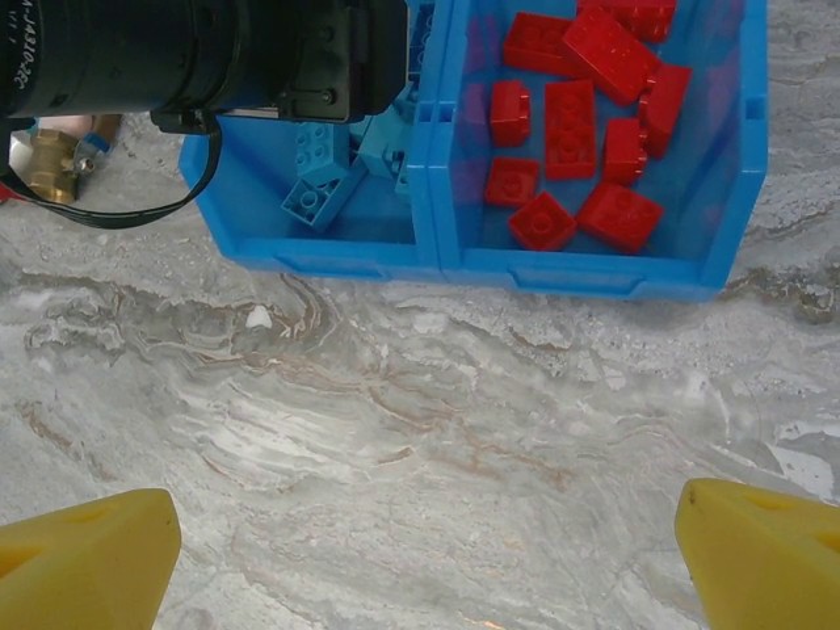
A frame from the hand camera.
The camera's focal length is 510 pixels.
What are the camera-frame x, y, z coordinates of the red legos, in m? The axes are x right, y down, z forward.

(0.101, -0.129, 0.347)

